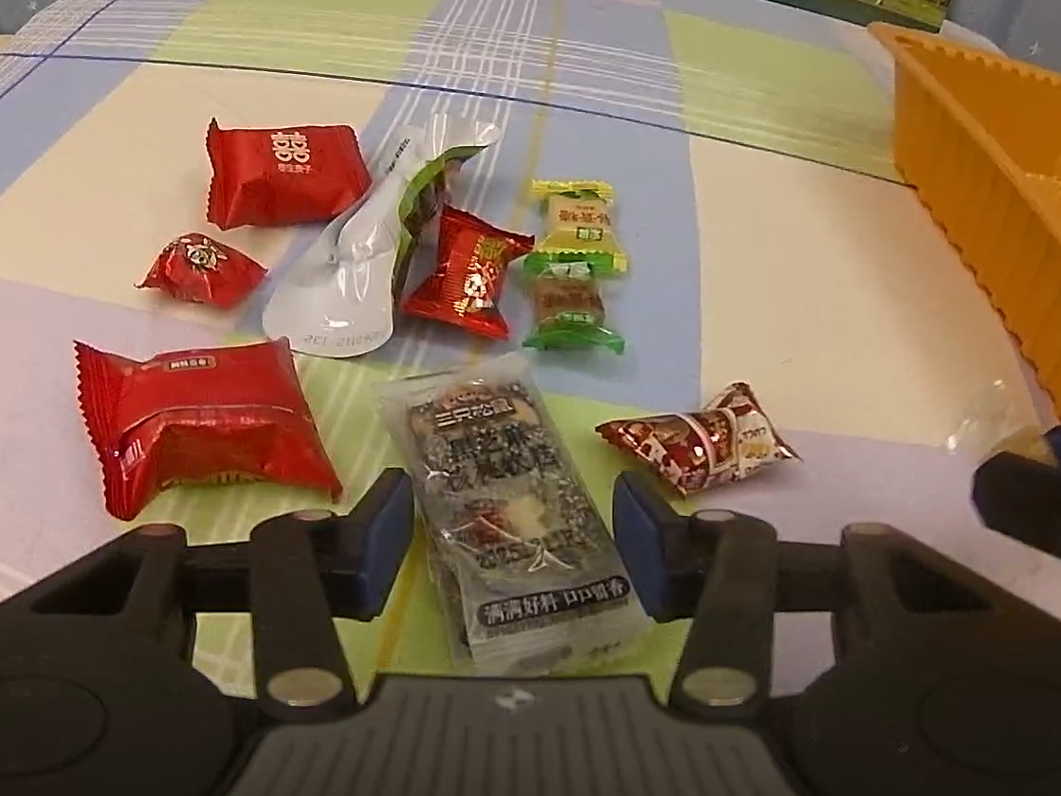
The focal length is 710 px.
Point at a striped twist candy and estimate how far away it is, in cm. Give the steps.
Pixel: (698, 448)
Edge pixels: (687, 412), (711, 489)
Size in pixels = sqrt((711 - 687)^2 + (489 - 412)^2) = 81 px
True size: about 2.2 cm
Depth = focal length * true size / size in pixels = 710 * 2.2 / 81 = 19.3 cm
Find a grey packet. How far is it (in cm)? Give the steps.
Pixel: (518, 519)
Edge pixels: (432, 542), (584, 488)
Size in pixels = sqrt((584 - 432)^2 + (542 - 488)^2) = 161 px
True size: about 3.8 cm
Depth = focal length * true size / size in pixels = 710 * 3.8 / 161 = 16.8 cm
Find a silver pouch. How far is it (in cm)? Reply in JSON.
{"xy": [361, 272], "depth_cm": 21.5}
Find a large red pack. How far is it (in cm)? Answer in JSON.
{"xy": [200, 434], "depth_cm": 15.5}
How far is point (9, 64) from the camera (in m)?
0.34
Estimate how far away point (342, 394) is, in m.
0.20
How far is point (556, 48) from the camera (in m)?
0.39
